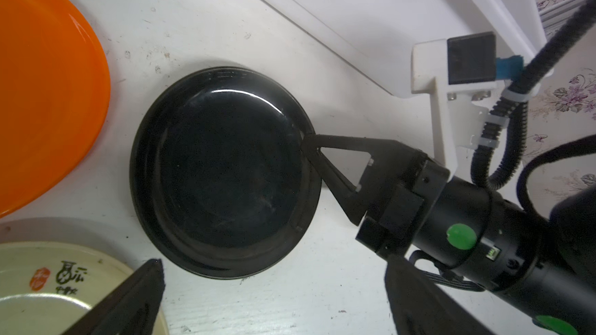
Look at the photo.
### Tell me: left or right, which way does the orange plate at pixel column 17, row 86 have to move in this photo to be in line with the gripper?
right

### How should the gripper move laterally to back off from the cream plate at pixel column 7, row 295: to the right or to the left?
right

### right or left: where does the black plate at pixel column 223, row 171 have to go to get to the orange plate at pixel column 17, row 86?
left

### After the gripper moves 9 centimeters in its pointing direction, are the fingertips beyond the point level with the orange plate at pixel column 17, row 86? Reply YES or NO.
YES

